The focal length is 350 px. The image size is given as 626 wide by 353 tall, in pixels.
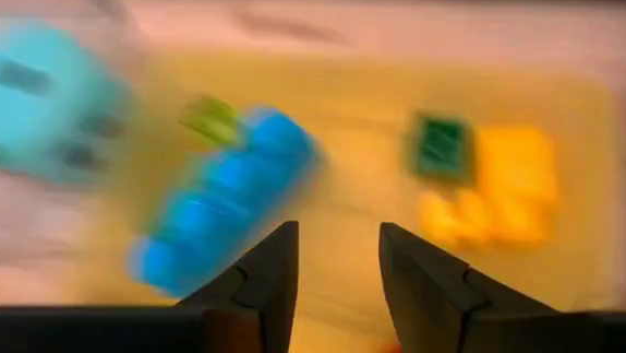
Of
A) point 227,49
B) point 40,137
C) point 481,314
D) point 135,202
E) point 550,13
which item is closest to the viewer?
point 481,314

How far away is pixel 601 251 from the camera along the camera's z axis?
194mm

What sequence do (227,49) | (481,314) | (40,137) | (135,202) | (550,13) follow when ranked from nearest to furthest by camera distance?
(481,314) → (40,137) → (550,13) → (135,202) → (227,49)

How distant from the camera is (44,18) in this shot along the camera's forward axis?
0.371 m

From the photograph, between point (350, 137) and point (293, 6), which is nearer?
point (350, 137)

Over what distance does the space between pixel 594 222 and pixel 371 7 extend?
0.678 ft

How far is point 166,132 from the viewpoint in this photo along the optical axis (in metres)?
0.285

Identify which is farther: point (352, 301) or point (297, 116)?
point (297, 116)

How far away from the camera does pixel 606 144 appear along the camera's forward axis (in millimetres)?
210

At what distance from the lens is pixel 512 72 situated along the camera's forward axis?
0.769 ft

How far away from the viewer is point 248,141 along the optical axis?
20.1cm

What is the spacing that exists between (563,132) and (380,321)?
159 millimetres

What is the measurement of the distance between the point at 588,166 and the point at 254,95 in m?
0.225

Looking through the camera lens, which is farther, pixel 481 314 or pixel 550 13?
pixel 550 13

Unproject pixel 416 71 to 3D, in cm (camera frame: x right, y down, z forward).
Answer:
(7.3, -7.4, 25.2)

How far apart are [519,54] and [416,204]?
0.404 feet

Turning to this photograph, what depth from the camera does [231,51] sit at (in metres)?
0.296

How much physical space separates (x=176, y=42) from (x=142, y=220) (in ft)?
0.528

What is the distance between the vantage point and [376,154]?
0.240 meters

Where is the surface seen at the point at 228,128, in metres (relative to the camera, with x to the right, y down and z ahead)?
(-0.059, -0.034, 0.248)

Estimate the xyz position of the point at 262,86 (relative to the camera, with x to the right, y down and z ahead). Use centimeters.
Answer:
(-4.0, -7.0, 27.8)

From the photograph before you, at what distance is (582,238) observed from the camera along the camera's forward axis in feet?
0.651

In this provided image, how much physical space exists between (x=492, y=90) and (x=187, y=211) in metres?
0.206
